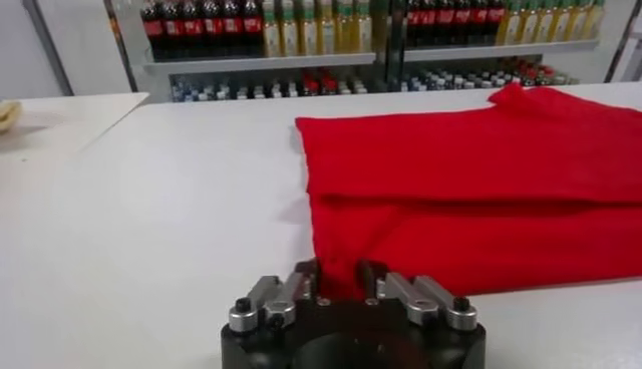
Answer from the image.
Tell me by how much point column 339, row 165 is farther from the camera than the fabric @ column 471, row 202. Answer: about 0.062 m
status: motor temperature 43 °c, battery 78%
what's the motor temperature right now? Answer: the motor temperature is 43 °c.
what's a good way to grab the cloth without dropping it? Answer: pinch it firmly by an edge
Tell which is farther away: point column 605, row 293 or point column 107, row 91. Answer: point column 107, row 91
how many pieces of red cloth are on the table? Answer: one
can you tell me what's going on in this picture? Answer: a gripper is at the edge of a red cloth partly folded on a white table, with shelves of bottled drinks in the background.
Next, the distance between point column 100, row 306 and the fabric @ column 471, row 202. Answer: about 0.313 m
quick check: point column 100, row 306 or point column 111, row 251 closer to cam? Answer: point column 100, row 306
